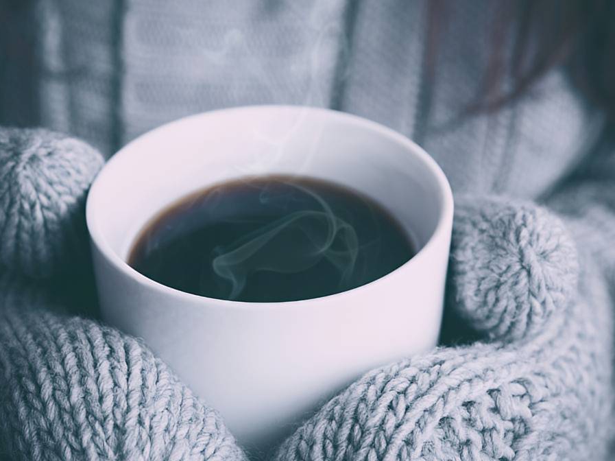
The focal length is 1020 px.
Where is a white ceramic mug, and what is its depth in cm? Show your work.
Position in the image: (292, 333)
Opposite edges: (92, 240), (443, 281)
Span in pixels = √((443 - 92)² + (281 - 240)²) = 353 px
Physical span ≈ 8.0 cm
Distance from the camera = focal length × physical span / span in pixels = 1020 × 8.0 / 353 = 23.1 cm
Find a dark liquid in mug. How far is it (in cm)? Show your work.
Position in the image: (270, 241)
Opposite edges: (132, 249), (406, 237)
Span in pixels = √((406 - 132)² + (249 - 237)²) = 274 px
Physical span ≈ 7.2 cm
Distance from the camera = focal length × physical span / span in pixels = 1020 × 7.2 / 274 = 26.8 cm
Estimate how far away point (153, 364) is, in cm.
22.9
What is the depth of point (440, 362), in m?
0.236
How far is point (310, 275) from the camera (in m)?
0.260
